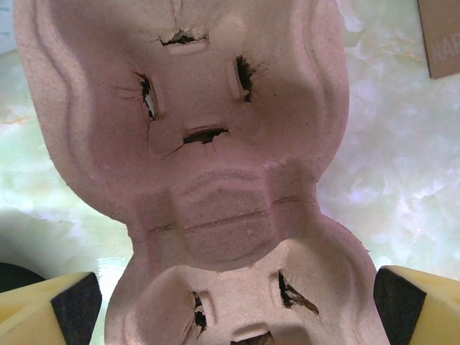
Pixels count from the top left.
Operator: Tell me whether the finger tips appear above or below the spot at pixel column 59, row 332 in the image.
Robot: Above
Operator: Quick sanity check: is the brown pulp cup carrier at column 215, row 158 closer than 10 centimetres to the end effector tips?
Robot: Yes
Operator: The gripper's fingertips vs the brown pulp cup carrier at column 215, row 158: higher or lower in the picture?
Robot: Lower
